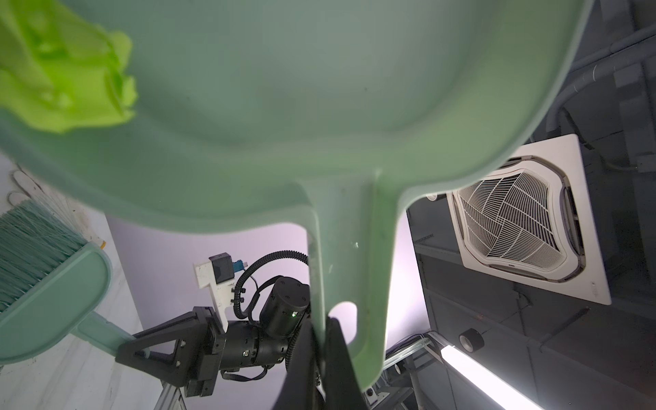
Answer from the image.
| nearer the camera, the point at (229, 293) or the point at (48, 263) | point at (48, 263) |
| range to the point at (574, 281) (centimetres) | 144.5 |
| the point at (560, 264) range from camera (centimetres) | 146.9 |
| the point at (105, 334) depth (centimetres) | 25.5 |
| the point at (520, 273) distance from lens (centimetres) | 171.6 |
